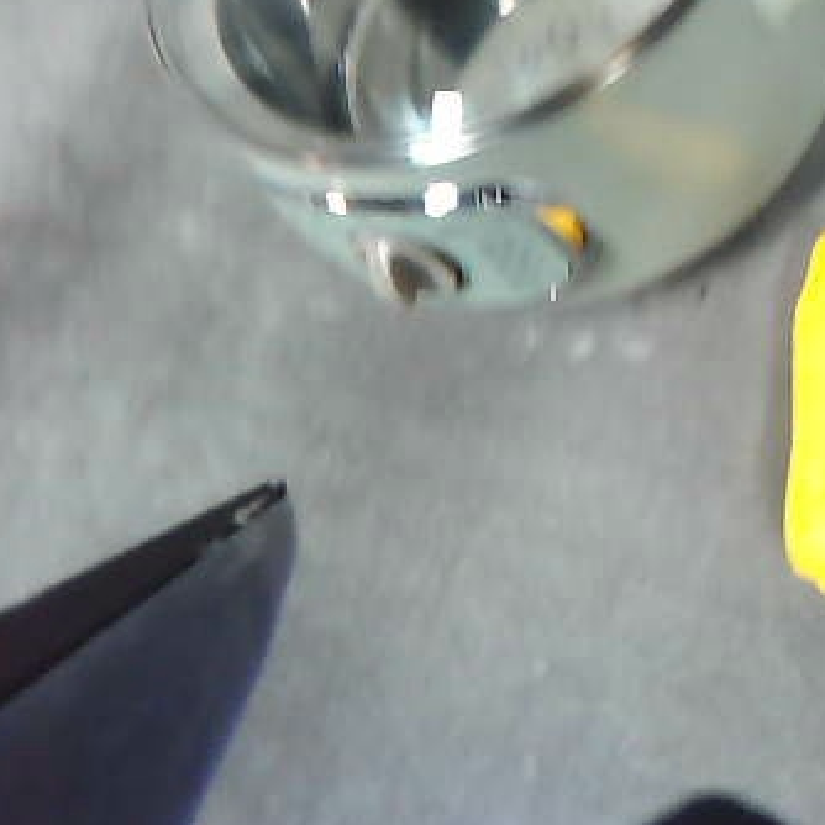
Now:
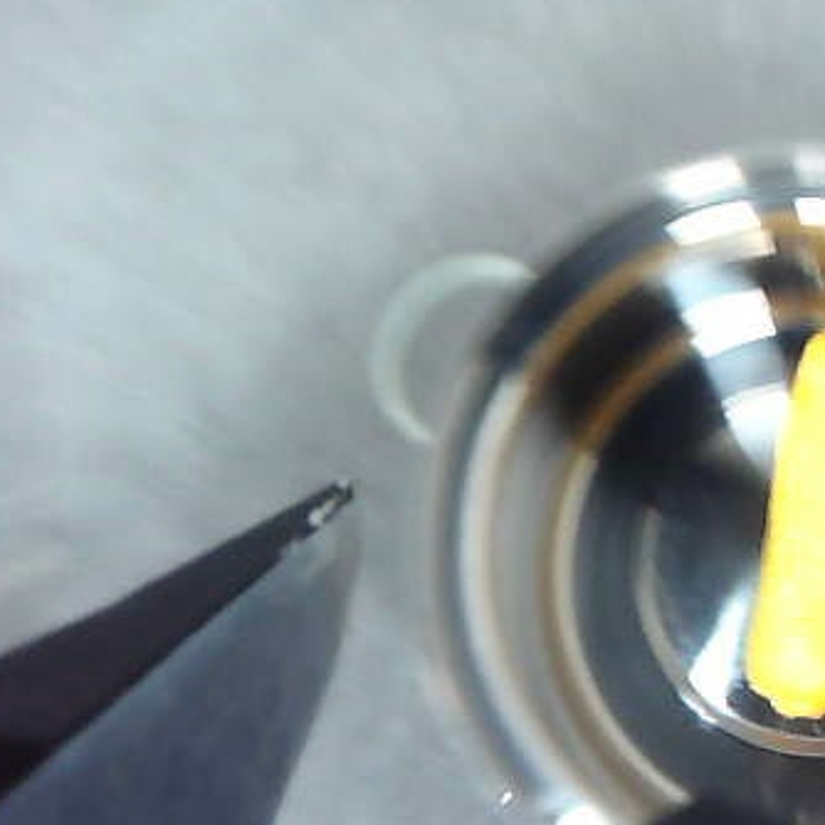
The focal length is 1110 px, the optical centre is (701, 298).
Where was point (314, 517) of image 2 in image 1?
on the gripper
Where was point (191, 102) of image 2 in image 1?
out of view
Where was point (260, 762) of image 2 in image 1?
on the gripper
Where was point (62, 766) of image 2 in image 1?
on the gripper
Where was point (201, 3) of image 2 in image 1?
out of view
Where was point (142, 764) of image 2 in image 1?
on the gripper
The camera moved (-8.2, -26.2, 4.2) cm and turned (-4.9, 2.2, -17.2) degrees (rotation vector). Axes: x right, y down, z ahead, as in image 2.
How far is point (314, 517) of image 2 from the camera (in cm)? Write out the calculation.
Same point in image 1: it moves with the camera, so can't triangulate
Depth ≈ 11.5 cm
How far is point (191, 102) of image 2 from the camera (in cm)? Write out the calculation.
Same point in image 1: out of view, so can't triangulate
Depth ≈ 58.4 cm
